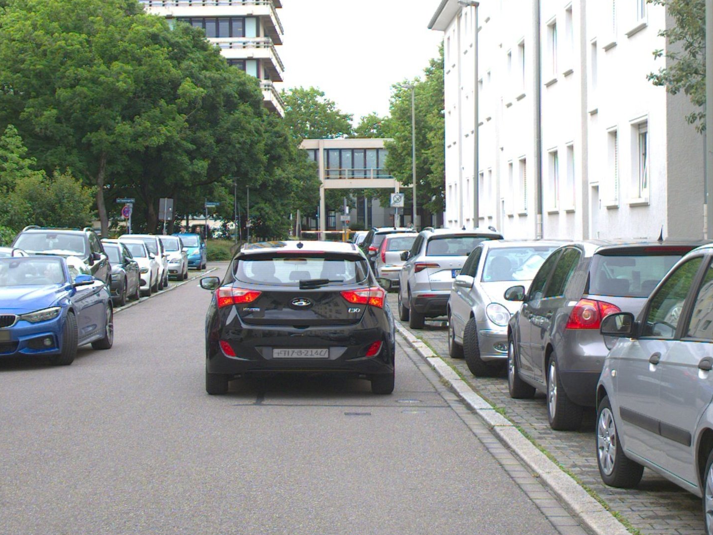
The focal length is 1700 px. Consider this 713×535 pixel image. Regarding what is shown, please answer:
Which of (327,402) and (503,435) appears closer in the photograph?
(503,435)

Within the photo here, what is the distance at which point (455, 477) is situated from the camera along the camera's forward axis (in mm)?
10759

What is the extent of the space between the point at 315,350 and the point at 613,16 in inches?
815

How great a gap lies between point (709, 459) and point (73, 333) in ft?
43.6

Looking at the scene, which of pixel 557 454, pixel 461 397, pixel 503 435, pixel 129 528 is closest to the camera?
pixel 129 528

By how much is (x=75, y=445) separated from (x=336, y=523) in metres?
3.73

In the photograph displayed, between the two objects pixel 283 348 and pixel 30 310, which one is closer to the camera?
pixel 283 348

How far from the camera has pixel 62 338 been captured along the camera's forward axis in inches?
794

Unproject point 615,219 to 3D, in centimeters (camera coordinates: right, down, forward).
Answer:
(553, -101, 3638)

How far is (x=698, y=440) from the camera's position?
8.04 meters

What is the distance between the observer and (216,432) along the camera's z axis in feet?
43.0

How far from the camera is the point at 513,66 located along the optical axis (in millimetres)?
51577

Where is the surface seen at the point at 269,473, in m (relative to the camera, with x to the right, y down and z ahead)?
(-0.56, 1.32, 10.95)

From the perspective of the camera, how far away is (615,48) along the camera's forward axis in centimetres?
3402

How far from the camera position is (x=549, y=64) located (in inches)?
1687

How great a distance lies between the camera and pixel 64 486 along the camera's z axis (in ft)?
33.7

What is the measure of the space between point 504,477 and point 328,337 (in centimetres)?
450

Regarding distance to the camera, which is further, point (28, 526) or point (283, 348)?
point (283, 348)

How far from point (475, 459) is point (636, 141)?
837 inches

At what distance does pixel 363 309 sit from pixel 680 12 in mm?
14708

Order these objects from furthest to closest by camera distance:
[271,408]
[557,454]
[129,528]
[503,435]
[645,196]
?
[645,196] > [271,408] > [503,435] > [557,454] > [129,528]

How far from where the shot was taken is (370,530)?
887 cm

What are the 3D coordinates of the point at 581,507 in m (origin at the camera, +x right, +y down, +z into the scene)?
(1.25, 1.33, 9.46)
